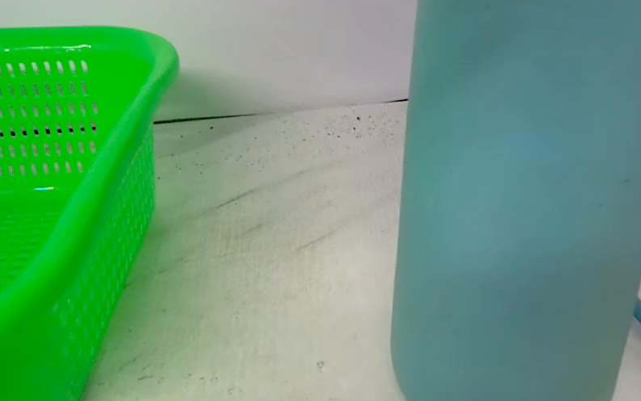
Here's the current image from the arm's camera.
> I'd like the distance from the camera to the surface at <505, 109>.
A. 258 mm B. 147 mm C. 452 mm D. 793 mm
B
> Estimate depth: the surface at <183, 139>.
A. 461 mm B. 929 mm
A
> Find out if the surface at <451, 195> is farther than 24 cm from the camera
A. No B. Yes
A
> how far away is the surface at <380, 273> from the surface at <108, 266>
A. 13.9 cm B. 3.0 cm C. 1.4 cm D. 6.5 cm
A
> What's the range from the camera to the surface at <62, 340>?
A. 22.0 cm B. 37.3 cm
A
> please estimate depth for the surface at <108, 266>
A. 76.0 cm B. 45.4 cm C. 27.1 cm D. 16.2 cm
C
